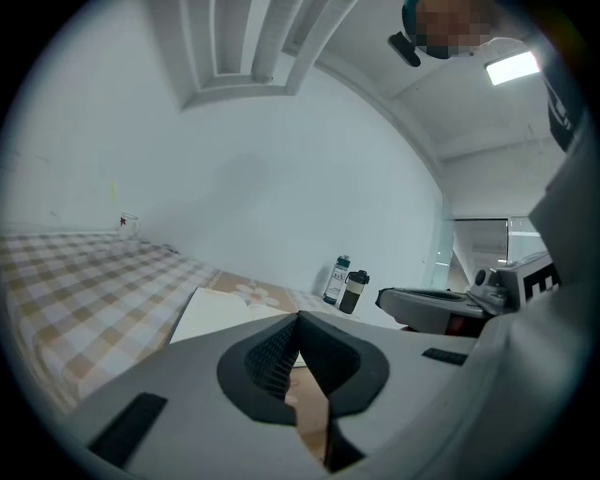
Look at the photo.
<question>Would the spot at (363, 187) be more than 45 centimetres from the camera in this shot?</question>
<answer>Yes.</answer>
